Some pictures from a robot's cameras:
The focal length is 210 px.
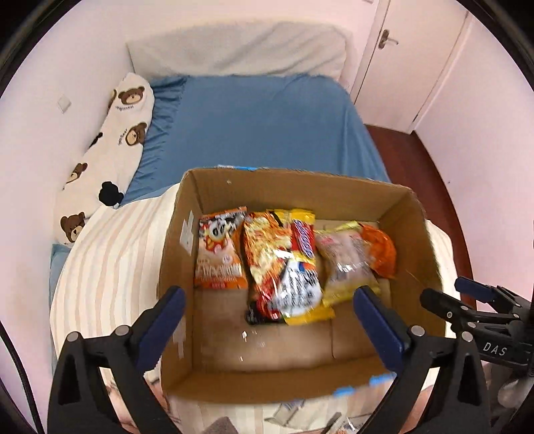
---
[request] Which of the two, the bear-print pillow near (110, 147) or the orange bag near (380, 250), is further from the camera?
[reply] bear-print pillow
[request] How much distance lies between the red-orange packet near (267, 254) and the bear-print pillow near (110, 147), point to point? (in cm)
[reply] 104.4
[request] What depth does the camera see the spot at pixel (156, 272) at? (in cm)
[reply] 28.4
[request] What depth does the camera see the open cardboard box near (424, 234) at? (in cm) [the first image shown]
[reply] 23.0
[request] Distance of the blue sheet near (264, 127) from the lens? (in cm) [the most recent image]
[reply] 91.8
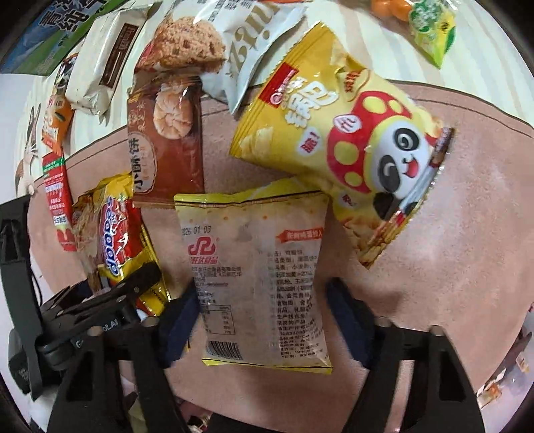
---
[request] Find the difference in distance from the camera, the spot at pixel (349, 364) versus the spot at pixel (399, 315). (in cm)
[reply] 2.5
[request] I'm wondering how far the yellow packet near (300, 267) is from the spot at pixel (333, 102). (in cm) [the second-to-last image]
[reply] 114.3
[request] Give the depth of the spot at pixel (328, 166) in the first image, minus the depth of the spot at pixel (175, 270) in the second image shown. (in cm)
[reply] 65.2
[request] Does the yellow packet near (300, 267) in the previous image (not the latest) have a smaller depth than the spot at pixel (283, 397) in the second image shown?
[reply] nope
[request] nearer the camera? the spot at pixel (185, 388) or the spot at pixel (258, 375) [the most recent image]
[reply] spot at pixel (258, 375)
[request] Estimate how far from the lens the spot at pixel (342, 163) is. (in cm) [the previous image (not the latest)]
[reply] 80.5
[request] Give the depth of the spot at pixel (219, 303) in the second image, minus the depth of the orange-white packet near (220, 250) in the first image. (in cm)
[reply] -18.2
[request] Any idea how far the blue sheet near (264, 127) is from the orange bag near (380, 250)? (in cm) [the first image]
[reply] 85.2
